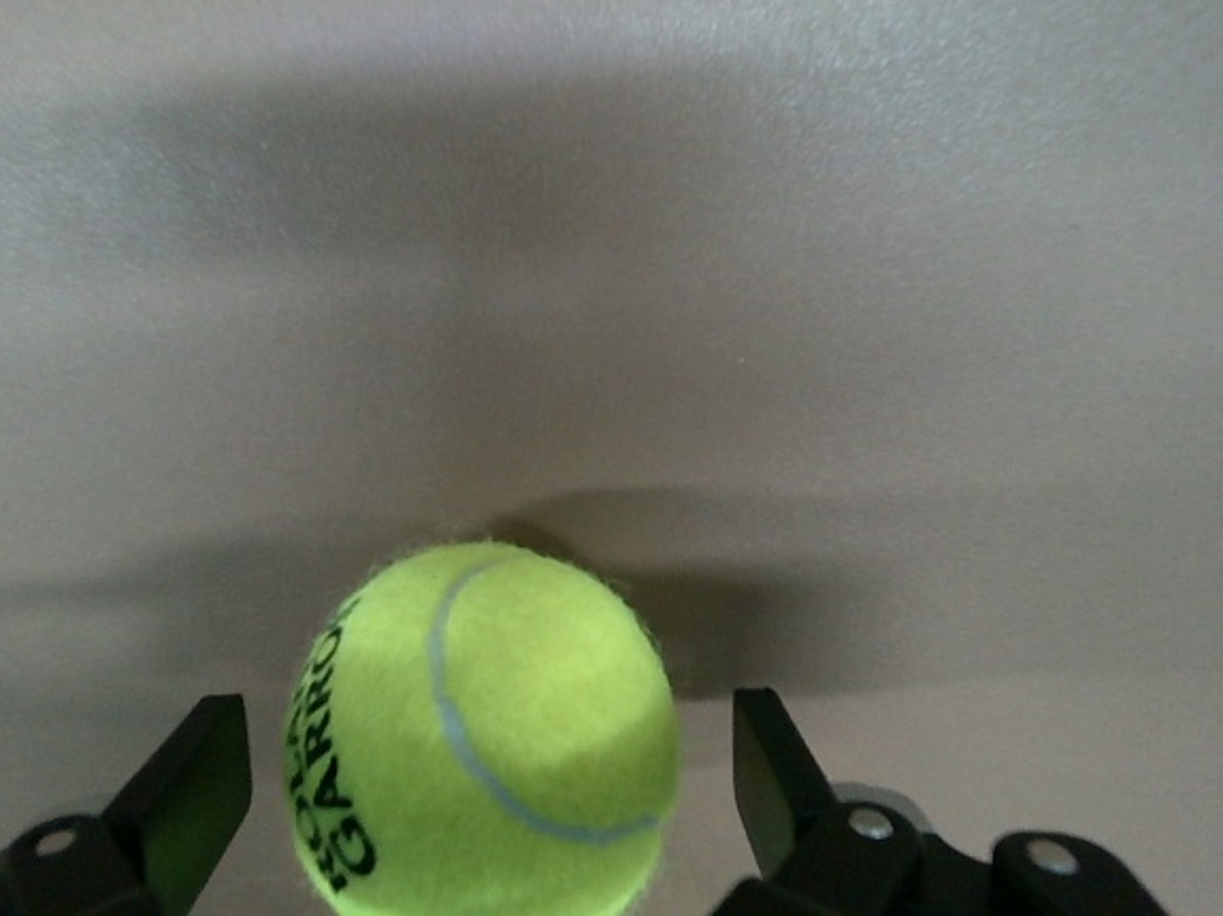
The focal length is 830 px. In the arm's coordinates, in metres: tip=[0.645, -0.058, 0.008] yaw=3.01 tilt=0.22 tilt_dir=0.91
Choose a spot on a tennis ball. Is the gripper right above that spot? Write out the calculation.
Tennis ball: pixel (482, 733)
Where the gripper would land: (499, 680)
Error right in the picture ≈ 0.007 m (measured in the arm's xy plane; from this camera angle, the point appears left of the landing spot)
Error up in the picture ≈ 0.026 m (measured in the arm's xy plane; from this camera angle, the point appears below the landing spot)
Picture right, in the arm's axes = (cos(yaw), sin(yaw)) = (cos(3.01), sin(3.01)) = (-0.991, 0.131)
Picture up, in the arm's axes = (-sin(yaw), cos(yaw)) = (-0.131, -0.991)
Move = error right * picture right + error up * picture up = 0.007 * (-0.991, 0.131) + 0.026 * (-0.131, -0.991) = (-0.010, -0.025) m
New position = tip + move = (0.645, -0.058) + (-0.010, -0.025) = (0.635, -0.083) m
Length of the move = sqrt((-0.010)^2 + (-0.025)^2) = 0.027 m
Lined up (within 0.02 m)? 0.027 >= 0.02, so no
